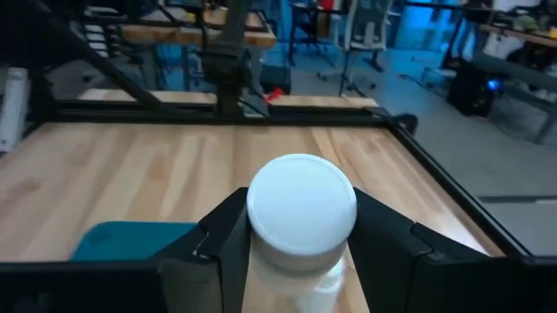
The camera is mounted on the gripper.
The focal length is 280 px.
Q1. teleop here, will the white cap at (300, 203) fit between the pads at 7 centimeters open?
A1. Yes.

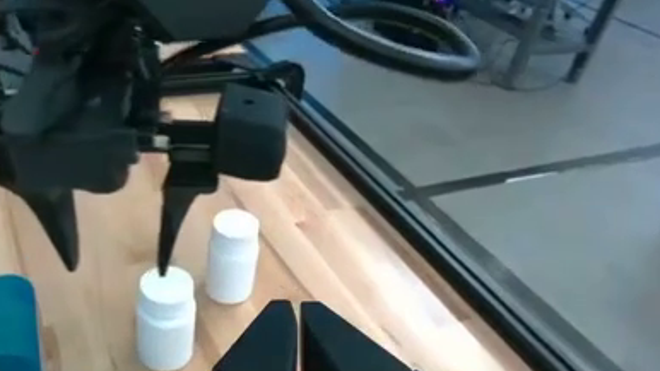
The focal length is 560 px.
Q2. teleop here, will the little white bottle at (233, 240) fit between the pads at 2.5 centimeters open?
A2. No.

